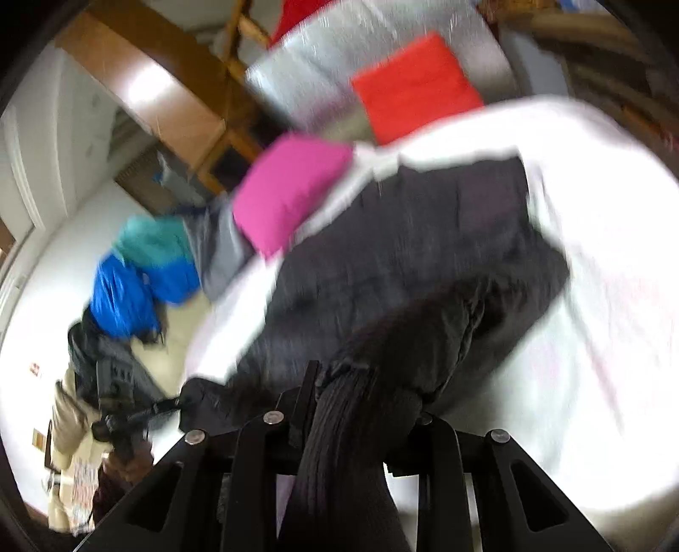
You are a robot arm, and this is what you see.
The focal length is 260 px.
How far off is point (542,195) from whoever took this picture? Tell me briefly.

Depth: 265 mm.

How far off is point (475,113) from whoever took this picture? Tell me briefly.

Depth: 527 mm.

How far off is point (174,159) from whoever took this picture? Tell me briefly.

Depth: 3264 mm.

